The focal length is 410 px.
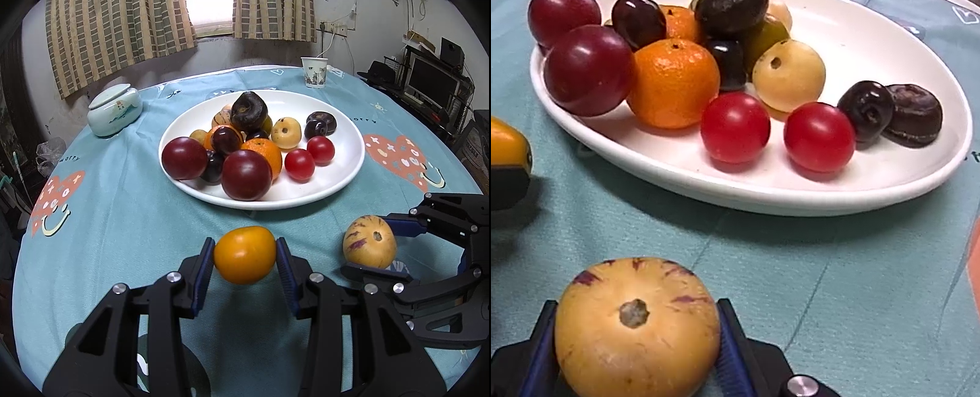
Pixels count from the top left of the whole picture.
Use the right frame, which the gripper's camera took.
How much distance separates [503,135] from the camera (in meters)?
0.130

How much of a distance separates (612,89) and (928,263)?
15.6 centimetres

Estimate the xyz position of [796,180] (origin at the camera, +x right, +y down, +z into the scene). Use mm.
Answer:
(28, -8, 182)

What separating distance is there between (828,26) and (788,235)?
0.659 ft

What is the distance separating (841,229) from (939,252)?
5.2 centimetres

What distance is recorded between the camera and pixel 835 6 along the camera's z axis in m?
0.293

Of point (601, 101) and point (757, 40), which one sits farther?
point (757, 40)

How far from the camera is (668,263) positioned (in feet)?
0.360

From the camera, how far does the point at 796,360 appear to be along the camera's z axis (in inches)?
5.18

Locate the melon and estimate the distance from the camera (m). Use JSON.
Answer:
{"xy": [637, 337], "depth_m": 0.091}

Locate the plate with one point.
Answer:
(896, 180)

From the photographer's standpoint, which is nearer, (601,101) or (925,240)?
(601,101)

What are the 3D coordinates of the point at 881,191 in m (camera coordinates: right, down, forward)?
(0.053, -0.003, 0.140)

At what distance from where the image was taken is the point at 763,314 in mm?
141

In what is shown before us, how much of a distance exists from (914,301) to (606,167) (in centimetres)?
14.8

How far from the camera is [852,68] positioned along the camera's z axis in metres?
0.271

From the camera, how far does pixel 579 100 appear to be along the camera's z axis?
0.149m

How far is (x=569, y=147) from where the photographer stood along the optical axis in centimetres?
18.0

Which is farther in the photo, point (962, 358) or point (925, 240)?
point (925, 240)
